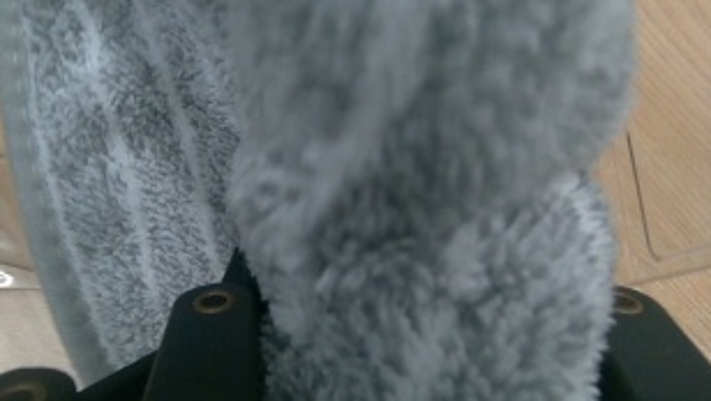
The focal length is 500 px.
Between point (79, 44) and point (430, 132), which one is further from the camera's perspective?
point (79, 44)

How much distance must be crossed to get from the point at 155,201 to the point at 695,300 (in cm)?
16.4

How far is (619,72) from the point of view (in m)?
0.07

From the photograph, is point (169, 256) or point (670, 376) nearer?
point (670, 376)

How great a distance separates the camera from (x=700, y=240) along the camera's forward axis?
16.1 centimetres

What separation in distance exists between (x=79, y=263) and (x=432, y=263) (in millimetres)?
113

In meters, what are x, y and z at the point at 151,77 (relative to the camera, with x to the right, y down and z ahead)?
(-0.058, -0.035, 0.140)

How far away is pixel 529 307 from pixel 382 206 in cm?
2.3

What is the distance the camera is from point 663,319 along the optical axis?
7.2cm

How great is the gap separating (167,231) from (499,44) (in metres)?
0.11

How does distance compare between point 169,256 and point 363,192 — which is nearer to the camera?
point 363,192

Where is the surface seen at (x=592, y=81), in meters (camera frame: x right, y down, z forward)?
(0.031, -0.016, 0.067)

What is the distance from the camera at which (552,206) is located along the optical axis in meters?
0.07

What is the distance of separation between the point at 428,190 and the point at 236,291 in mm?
35

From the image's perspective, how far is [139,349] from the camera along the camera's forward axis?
5.31 inches

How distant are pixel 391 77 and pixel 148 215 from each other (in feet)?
0.32

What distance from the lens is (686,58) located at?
180mm

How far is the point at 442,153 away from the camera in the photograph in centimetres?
6.5

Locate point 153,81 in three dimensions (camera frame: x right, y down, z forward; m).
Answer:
(-0.057, -0.034, 0.139)

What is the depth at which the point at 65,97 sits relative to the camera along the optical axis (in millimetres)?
137

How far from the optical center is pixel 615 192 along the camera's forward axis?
16.5cm
